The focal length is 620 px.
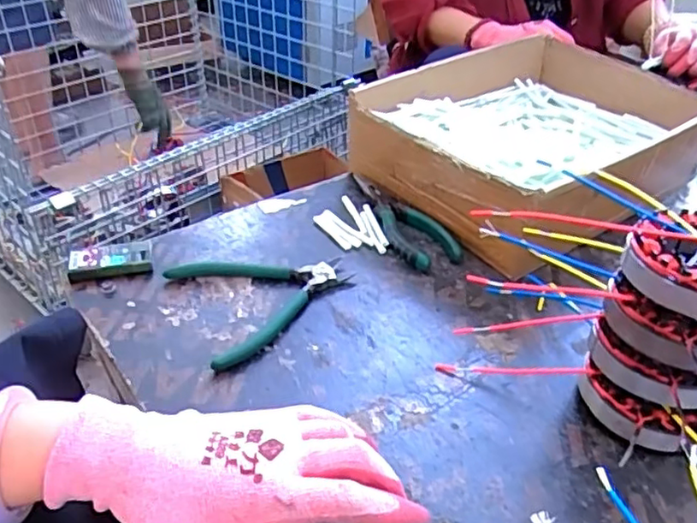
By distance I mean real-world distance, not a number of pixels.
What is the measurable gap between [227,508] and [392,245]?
0.31m

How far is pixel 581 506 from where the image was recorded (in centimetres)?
36.8

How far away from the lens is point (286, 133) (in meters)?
1.33

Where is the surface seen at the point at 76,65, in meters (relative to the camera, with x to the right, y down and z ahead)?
(-0.679, -0.489, 1.549)

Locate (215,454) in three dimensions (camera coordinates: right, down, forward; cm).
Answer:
(-6.5, 9.4, 30.2)

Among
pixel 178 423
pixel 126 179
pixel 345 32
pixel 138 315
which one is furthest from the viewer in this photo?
pixel 345 32

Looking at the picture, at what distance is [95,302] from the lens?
49.5cm

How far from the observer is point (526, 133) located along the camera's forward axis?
0.70 metres

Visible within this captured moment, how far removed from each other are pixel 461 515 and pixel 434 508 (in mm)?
16

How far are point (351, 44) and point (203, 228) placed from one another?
37.77 inches

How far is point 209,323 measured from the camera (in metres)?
0.47

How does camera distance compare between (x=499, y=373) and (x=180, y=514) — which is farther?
(x=499, y=373)

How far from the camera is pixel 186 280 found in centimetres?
51.4

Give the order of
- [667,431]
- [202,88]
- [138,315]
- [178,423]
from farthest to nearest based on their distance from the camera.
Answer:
1. [202,88]
2. [138,315]
3. [667,431]
4. [178,423]

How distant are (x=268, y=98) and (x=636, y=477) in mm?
1464

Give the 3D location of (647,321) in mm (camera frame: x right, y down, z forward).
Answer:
(174, 35, 363)

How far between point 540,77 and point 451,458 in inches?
21.08

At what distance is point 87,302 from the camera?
1.631 ft

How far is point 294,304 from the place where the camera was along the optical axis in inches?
19.29

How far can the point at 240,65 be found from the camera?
5.623 feet

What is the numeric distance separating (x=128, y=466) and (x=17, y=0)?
4.720ft

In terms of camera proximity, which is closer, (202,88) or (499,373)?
(499,373)

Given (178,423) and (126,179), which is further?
(126,179)
